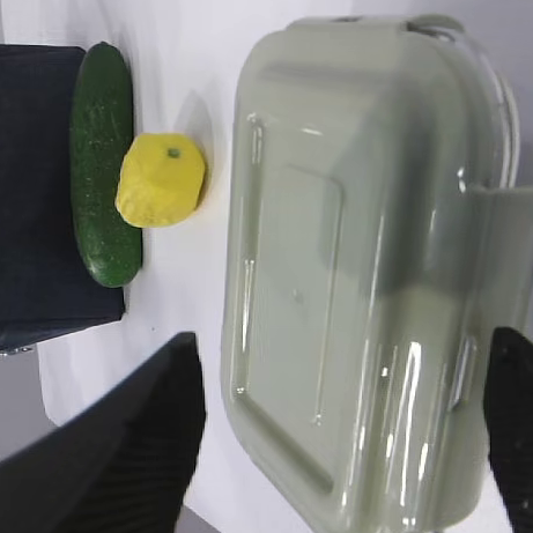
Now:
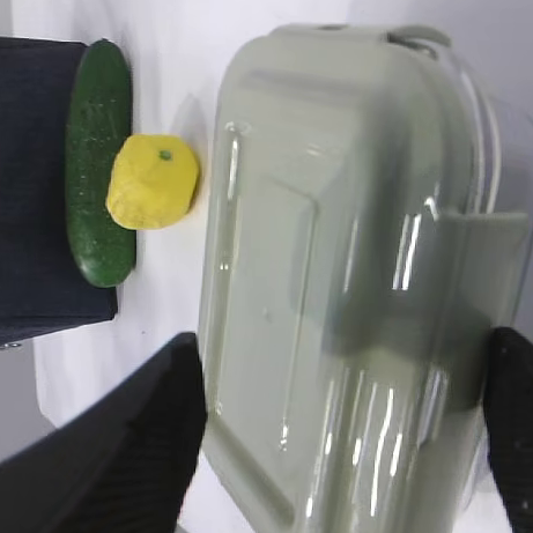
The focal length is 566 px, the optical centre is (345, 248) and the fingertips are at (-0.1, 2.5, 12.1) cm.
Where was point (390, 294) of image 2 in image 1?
[420, 269]
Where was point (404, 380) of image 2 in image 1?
[436, 349]
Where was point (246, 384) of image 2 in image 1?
[278, 364]
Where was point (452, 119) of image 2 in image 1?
[474, 100]
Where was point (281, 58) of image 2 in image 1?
[300, 51]
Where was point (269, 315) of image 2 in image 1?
[299, 295]
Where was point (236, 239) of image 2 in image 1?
[260, 225]
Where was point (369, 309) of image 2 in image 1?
[400, 287]
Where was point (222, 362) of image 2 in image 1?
[252, 345]
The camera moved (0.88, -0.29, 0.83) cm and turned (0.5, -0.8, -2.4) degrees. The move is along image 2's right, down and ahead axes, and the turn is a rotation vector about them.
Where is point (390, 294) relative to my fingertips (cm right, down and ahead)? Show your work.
In image 1: (420, 269)
Lens distortion: small
With the camera's turn undone = (420, 269) rotated by (-0.5, 0.8, 2.4) degrees = (427, 277)
Disparity in x = 427 − 390 = 37 px
Pixels from centre = 427 − 345 = 82 px
Depth = (focal length × move right − pixels from centre × move ahead) / disparity = (566 × 0.88 − 82 × 0.83) / 37 = (498.08 − 68.06) / 37 = 430.02 / 37 = 11.6 cm
Right of the camera = (x − centre x) × depth / focal length = (390 − 345) × 11.6 / 566 = 0.9 cm
Down from the camera = (y − centre y) × depth / focal length = (294 − 248) × 11.6 / 566 = 0.9 cm
From the fingertips = (right, down, depth) − fingertips = (0.9, 0.9, 11.6) − (-0.1, 2.5, 12.1) = (1.0, -1.6, -0.5) cm
Between the fingers? maybe
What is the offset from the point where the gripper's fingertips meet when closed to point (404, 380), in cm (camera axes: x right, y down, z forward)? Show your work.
In image 1: (436, 349)
Lens distortion: small
With the camera's turn undone = (436, 349) rotated by (-0.5, 0.8, 2.4) degrees = (440, 358)
Disparity in x = 440 − 404 = 36 px
Pixels from centre = 440 − 345 = 95 px
Depth = (focal length × move right − pixels from centre × move ahead) / disparity = (566 × 0.88 − 95 × 0.83) / 36 = (498.08 − 78.85) / 36 = 419.23 / 36 = 11.6 cm
Right of the camera = (x − centre x) × depth / focal length = (404 − 345) × 11.6 / 566 = 1.2 cm
Down from the camera = (y − centre y) × depth / focal length = (380 − 248) × 11.6 / 566 = 2.7 cm
From the fingertips = (right, down, depth) − fingertips = (1.2, 2.7, 11.6) − (-0.1, 2.5, 12.1) = (1.3, 0.2, -0.5) cm
Between the fingers? yes
